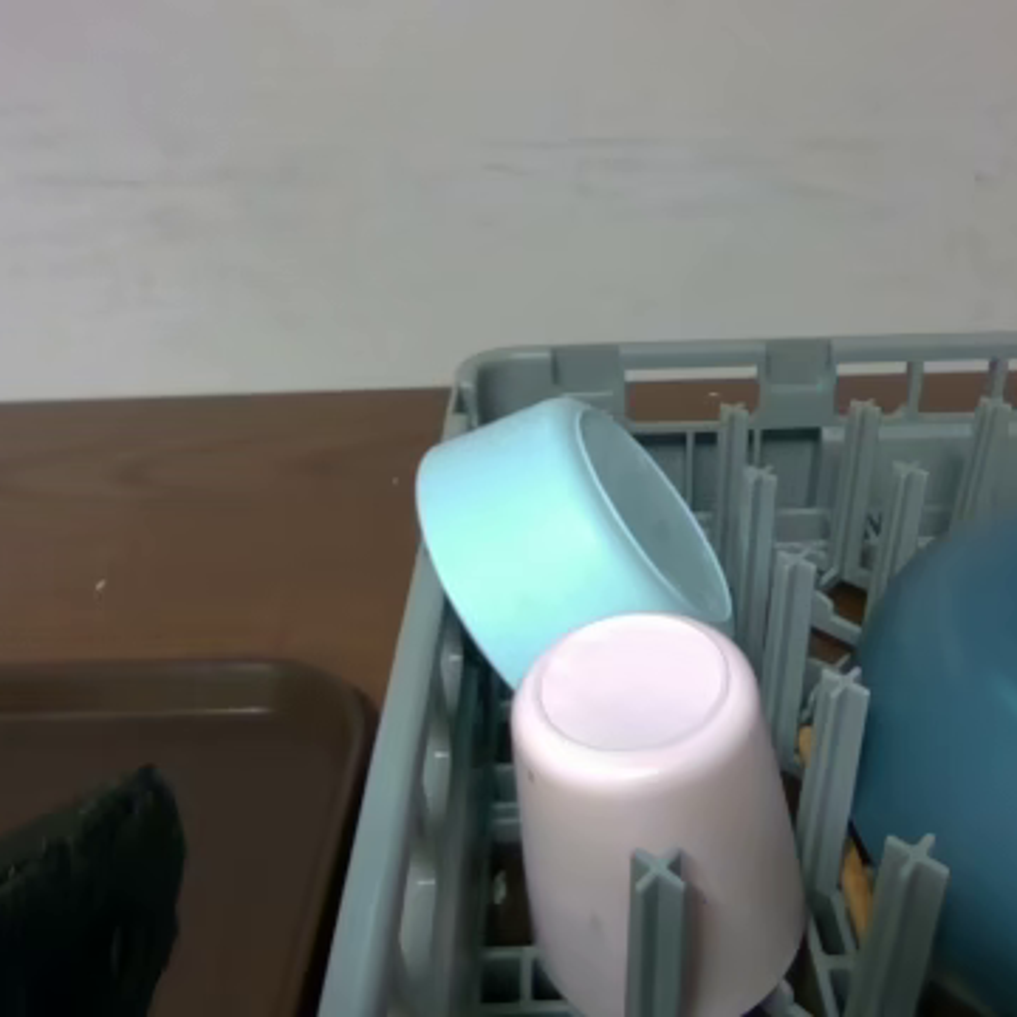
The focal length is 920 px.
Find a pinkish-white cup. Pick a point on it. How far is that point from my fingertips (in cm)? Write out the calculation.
Where the fingertips would meet: at (602, 841), depth ≈ 9.5 cm
Pinkish-white cup: at (642, 747), depth ≈ 19.5 cm
Ahead = object depth - fingertip depth = 19.5 - 9.5 = 10.0 cm
Right of the fingertips ≈ 0.8 cm
Down from the fingertips ≈ 1.7 cm
Distance = √(ahead² + right² + down²) = √(10.0² + 0.8² + 1.7²) = 10.2 cm
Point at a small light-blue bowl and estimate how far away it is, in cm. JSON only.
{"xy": [566, 540], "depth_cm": 25.0}
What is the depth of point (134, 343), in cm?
58.5
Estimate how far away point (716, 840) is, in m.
0.20
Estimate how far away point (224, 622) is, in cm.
39.8
